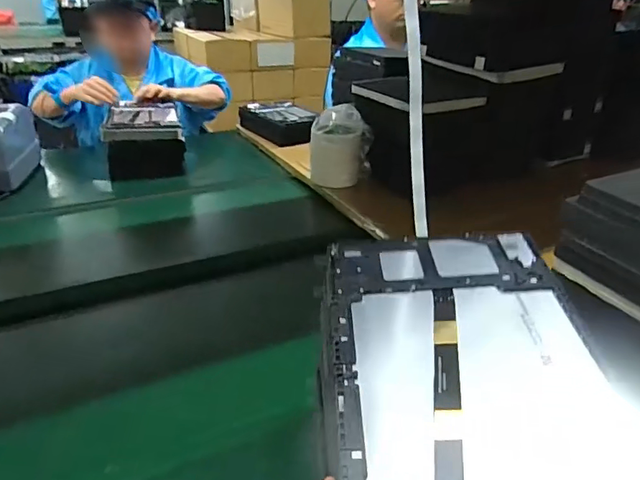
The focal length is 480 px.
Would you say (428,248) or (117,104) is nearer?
(428,248)

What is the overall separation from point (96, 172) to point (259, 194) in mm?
604

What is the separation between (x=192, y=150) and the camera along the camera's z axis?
53.52 inches

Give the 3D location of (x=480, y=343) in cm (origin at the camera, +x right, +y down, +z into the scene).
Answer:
(9.5, 6.1, 28.4)

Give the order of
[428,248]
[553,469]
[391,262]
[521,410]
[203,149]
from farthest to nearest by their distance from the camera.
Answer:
1. [203,149]
2. [391,262]
3. [428,248]
4. [521,410]
5. [553,469]

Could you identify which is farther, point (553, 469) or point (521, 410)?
point (521, 410)

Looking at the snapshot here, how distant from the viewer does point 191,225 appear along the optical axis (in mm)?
1048

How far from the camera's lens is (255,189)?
1064 mm

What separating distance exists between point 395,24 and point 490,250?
1.250m

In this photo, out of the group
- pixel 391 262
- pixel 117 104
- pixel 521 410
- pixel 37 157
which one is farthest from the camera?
pixel 117 104

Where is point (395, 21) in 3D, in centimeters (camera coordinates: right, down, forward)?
(22.1, -64.3, 141.7)

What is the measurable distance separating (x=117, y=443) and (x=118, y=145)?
0.690 metres

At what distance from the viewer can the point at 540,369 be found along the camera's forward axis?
10.53 inches

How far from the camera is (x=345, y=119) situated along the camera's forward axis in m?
0.929

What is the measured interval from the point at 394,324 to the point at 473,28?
834mm

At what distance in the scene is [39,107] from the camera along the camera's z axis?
1183mm

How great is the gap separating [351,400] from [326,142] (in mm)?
670

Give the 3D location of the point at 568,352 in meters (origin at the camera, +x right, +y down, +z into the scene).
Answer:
(0.141, 0.064, 0.273)

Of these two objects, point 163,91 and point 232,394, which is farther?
point 163,91

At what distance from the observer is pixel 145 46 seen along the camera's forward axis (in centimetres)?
128.7

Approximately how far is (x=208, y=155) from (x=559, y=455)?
119.9 cm

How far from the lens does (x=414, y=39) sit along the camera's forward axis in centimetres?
33.8

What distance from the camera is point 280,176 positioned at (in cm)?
109.6
